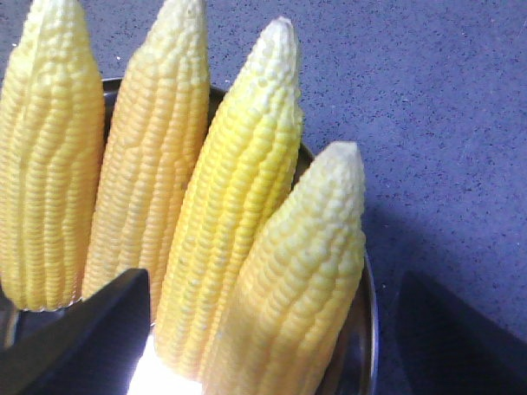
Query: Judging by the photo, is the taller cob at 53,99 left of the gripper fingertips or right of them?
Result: left
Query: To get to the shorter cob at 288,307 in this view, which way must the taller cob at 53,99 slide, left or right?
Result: right
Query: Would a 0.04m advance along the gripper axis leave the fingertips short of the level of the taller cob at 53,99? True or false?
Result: true
